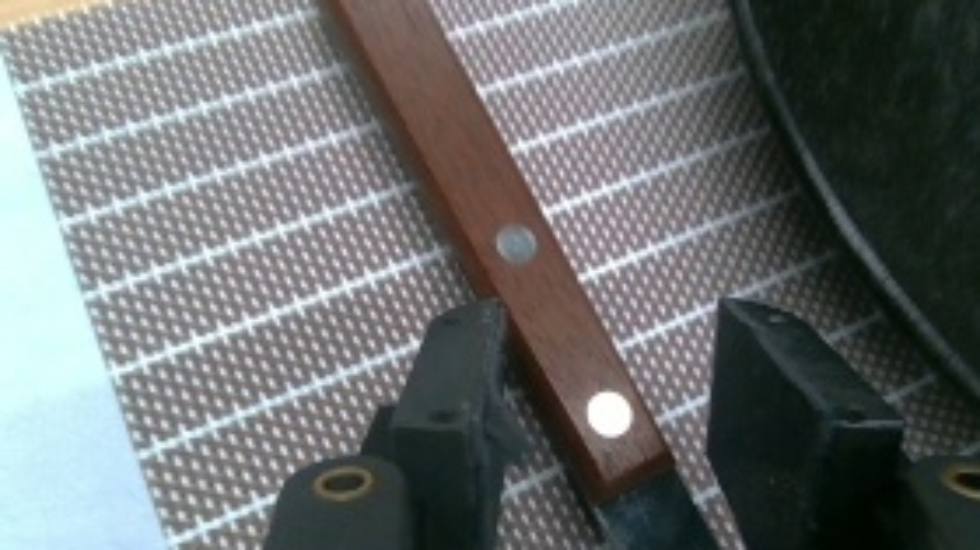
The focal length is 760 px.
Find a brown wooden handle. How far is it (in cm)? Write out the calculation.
Location: (390, 33)
Endpoints: (453, 239), (530, 197)
Apparent size = √((530 − 453)² + (239 − 197)²) = 88 px
True size ≈ 1.3 cm
Depth = focal length × true size ÷ apparent size = 760 × 1.3 ÷ 88 = 11.2 cm
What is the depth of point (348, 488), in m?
0.070
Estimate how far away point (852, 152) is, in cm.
11.2
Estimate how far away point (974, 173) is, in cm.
12.4
